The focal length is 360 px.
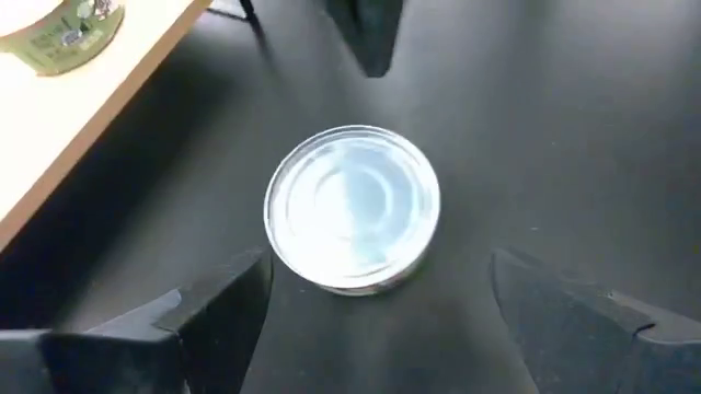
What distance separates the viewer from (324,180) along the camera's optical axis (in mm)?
177

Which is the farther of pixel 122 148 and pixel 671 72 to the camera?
pixel 122 148

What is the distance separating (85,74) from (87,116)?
3.5 cm

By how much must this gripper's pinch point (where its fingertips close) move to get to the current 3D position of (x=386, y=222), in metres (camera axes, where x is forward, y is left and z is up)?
(0.056, -0.005, 0.009)

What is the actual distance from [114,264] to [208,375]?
0.626 feet

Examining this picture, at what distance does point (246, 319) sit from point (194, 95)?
0.227 m

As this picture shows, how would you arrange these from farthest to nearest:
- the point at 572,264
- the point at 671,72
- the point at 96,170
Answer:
the point at 96,170 → the point at 671,72 → the point at 572,264

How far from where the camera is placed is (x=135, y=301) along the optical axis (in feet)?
0.673

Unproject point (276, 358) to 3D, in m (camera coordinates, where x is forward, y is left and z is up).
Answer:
(0.182, 0.039, -0.081)

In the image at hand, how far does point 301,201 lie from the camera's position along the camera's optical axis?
0.175 meters

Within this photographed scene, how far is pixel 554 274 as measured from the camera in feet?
0.271

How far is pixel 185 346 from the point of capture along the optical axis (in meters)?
0.060

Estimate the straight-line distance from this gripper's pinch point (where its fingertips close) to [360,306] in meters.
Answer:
0.085

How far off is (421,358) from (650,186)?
15.3 centimetres

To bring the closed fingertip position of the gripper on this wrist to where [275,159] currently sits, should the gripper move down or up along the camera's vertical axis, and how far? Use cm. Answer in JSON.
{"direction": "up", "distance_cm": 4.6}

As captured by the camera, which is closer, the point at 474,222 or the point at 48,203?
the point at 474,222

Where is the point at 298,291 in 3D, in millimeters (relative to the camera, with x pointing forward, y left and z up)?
(193, 30, -50)

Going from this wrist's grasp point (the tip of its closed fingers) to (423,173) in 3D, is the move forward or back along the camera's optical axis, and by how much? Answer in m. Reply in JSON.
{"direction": "forward", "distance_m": 0.060}

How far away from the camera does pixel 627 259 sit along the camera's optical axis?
0.176m

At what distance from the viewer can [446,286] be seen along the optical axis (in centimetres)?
18.3

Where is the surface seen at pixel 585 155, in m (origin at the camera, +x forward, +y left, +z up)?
(0.200, -0.132, 0.025)

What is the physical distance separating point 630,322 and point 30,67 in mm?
339

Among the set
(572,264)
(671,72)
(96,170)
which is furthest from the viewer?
(96,170)

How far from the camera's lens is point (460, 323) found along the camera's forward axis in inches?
6.90

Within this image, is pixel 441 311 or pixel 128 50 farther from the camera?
pixel 128 50

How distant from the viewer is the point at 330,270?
161mm

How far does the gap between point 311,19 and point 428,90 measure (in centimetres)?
11.7
